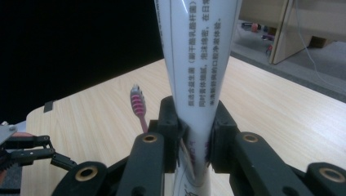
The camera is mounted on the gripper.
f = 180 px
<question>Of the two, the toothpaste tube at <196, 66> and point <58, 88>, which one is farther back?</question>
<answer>Point <58, 88></answer>
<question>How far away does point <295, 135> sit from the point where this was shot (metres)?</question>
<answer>0.322 m</answer>
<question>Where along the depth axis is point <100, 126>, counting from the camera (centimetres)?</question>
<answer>39.5 cm</answer>
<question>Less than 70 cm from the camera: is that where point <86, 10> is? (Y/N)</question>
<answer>Y</answer>
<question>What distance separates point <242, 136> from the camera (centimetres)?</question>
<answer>7.1 cm</answer>
